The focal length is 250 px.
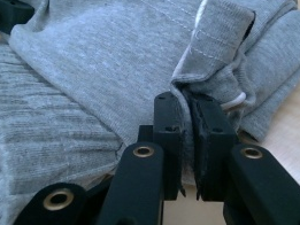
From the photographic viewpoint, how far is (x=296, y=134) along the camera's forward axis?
0.120 metres

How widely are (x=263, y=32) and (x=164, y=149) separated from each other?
72mm

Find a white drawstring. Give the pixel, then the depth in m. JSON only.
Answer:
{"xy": [241, 97], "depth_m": 0.096}

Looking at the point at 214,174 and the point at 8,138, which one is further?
the point at 8,138

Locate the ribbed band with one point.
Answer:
[6,123]

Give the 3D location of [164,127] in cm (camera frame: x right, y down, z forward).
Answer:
(0.5, 0.5, 7.9)

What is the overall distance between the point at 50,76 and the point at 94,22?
0.127ft

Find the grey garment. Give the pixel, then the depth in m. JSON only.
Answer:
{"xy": [109, 41], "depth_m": 0.126}

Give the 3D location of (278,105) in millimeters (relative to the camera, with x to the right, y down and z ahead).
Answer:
(56, -3, 106)

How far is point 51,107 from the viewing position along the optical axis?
12.6cm

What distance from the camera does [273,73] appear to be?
0.333 ft

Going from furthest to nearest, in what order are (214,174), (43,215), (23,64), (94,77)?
(23,64)
(94,77)
(214,174)
(43,215)

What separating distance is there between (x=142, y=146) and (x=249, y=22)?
0.194 feet

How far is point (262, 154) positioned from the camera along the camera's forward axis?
69 millimetres

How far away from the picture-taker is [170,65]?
0.109 meters

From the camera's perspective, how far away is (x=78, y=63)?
133 millimetres

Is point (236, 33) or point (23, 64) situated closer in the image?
point (236, 33)

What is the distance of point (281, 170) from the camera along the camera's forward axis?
62mm

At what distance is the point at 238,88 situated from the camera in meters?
0.096

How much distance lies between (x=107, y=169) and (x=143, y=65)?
0.048 m
